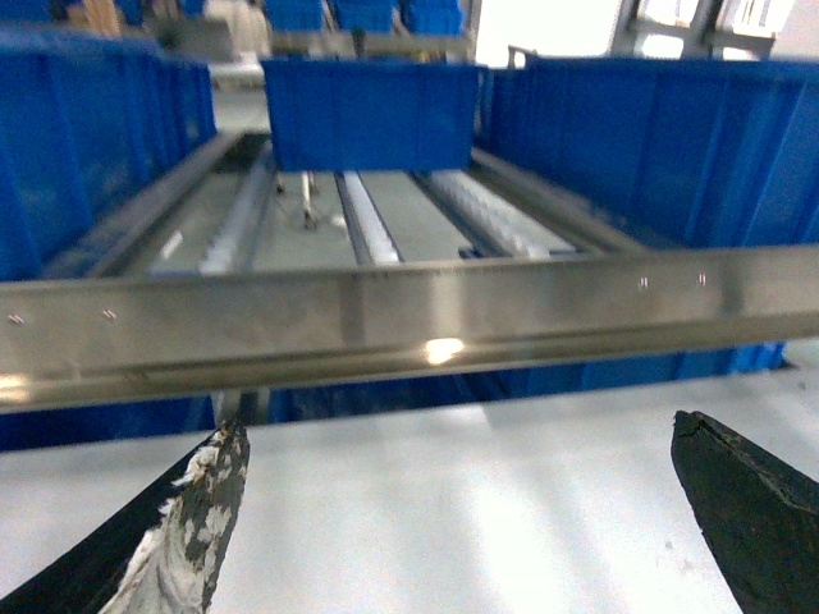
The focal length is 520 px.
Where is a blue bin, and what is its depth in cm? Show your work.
Position in the image: (342, 115)
Edge pixels: (270, 115), (472, 115)
Size in pixels = 472 - 270 = 202 px
Actual size ~ 31.7 cm
Distance from the camera = focal length * actual size / size in pixels = 520 * 31.7 / 202 = 81.6 cm
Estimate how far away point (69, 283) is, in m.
0.34
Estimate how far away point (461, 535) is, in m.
0.40
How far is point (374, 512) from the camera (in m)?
0.41
